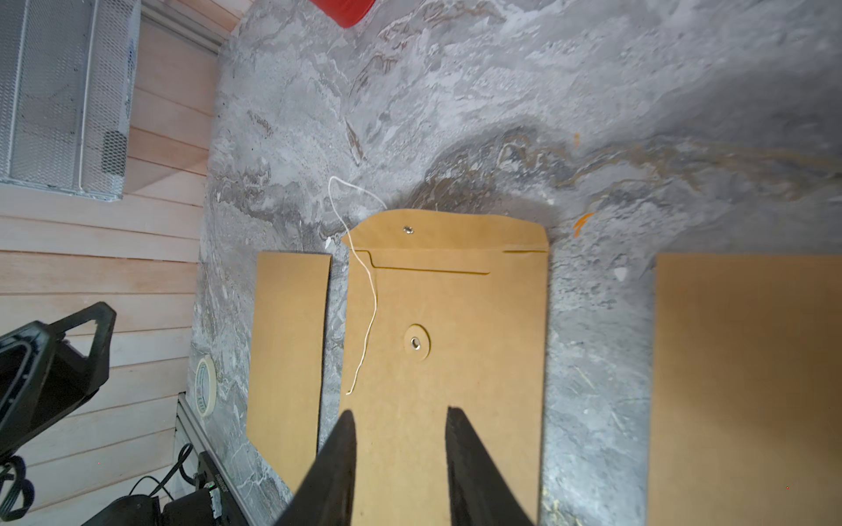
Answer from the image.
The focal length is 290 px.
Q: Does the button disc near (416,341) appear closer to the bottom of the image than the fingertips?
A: no
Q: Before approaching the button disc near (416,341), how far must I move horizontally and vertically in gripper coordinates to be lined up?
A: 0.8 centimeters right and 5.7 centimeters down
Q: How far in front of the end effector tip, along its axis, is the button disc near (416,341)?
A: ~10.4 centimeters
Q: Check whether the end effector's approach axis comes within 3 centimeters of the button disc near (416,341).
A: no
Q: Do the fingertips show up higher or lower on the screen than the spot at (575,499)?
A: higher
